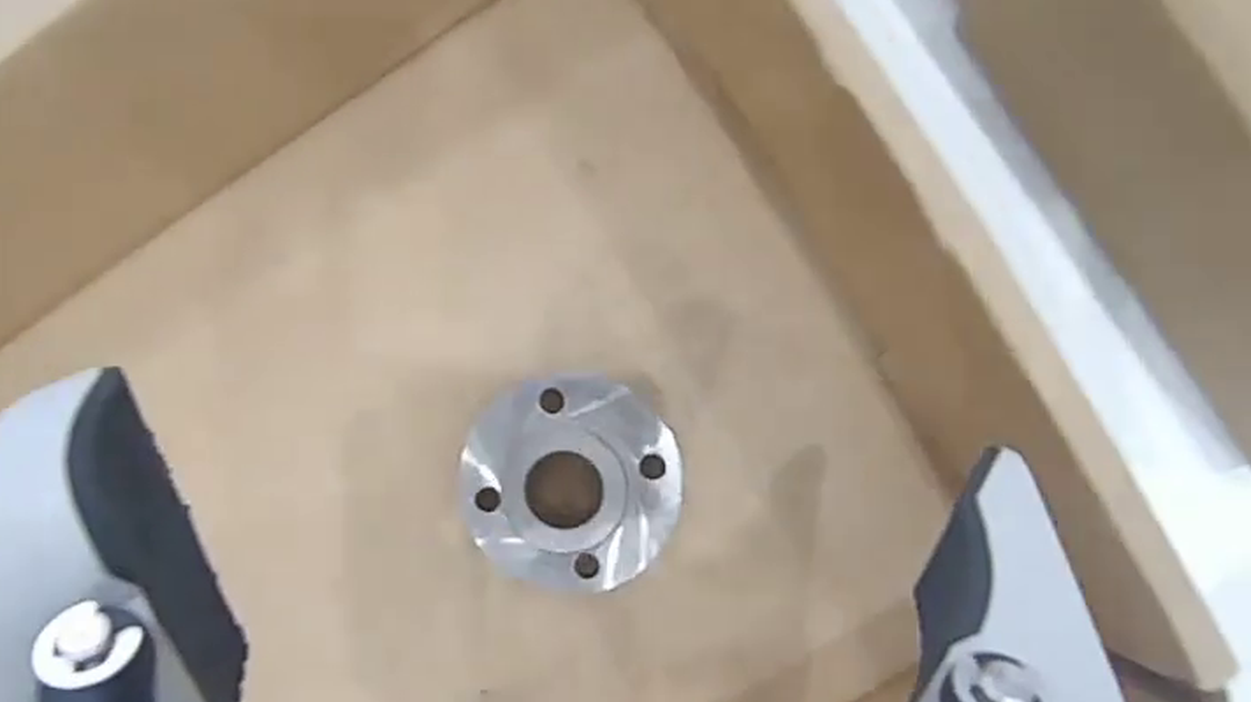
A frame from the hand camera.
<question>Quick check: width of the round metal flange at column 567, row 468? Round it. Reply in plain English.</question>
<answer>Best guess: 6 cm.</answer>
